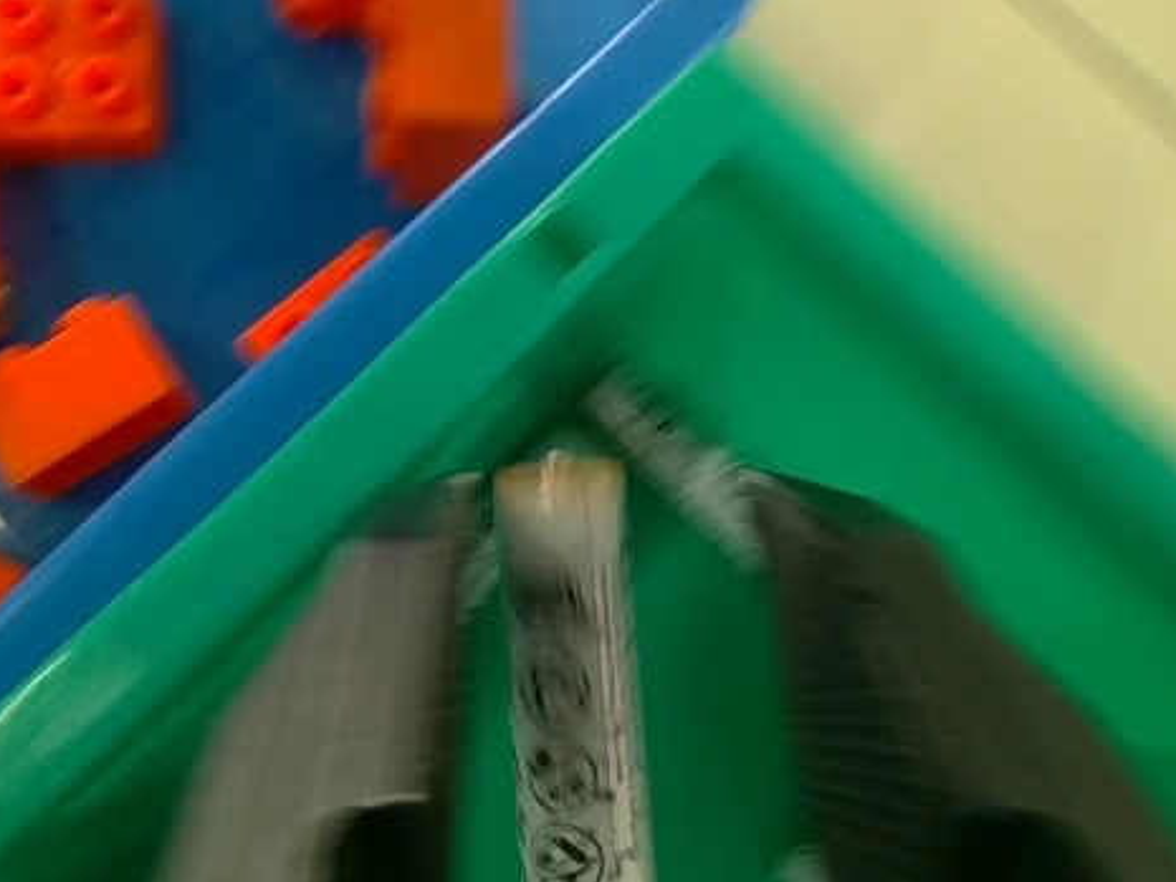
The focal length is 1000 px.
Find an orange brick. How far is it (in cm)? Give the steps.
Pixel: (56, 410)
Edge pixels: (39, 346), (111, 463)
Size in the image = √((111 − 39)² + (463 − 346)²) = 137 px
Real size ≈ 2.1 cm
Depth = focal length × real size / size in the image = 1000 × 2.1 / 137 = 15.3 cm
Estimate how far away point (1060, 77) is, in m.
0.213
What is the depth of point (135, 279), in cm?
17.8
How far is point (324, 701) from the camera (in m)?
0.064
